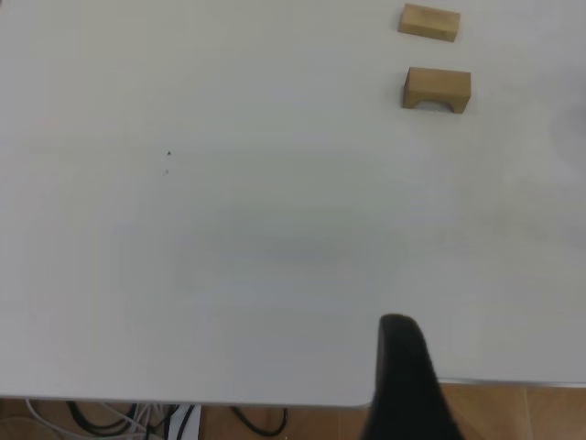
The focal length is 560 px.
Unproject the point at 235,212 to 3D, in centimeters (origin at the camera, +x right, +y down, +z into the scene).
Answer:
(-5.9, -1.4, 52.3)

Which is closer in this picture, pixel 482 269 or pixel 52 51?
pixel 482 269

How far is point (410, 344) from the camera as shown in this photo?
10.8 cm

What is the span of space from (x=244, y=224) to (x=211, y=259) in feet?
0.149

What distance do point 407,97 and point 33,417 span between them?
1.063 meters

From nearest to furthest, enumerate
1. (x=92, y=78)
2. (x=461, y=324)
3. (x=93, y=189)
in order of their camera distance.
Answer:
1. (x=461, y=324)
2. (x=93, y=189)
3. (x=92, y=78)

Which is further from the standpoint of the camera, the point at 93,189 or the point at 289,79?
the point at 289,79

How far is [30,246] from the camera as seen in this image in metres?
0.508

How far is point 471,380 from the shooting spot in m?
0.461

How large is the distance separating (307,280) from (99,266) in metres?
0.185

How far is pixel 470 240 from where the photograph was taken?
1.681 feet

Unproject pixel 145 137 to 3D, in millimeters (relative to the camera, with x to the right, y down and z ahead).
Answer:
(-152, -88, 557)

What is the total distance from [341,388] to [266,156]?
23.1 centimetres

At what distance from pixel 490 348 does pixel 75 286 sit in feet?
1.176

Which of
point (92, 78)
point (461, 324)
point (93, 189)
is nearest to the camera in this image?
point (461, 324)

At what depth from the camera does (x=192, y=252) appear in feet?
1.661

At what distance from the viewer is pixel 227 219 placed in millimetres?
520

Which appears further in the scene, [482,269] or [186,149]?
[186,149]

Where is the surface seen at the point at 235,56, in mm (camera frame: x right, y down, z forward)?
(-68, -182, 601)

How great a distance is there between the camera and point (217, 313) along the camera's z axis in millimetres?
483

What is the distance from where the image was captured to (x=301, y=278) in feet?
1.629

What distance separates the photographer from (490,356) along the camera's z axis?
0.469 m

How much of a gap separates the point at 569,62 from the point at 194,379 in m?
0.496
